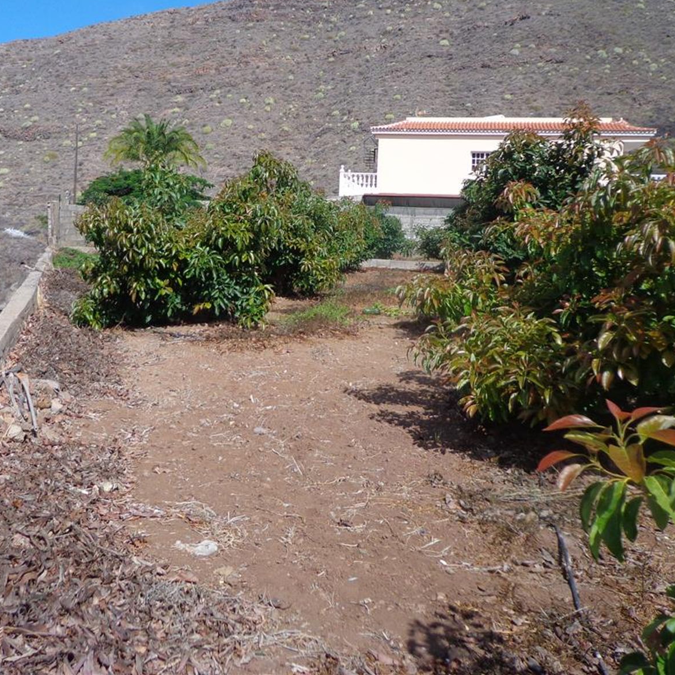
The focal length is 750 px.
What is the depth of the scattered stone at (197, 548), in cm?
388.3
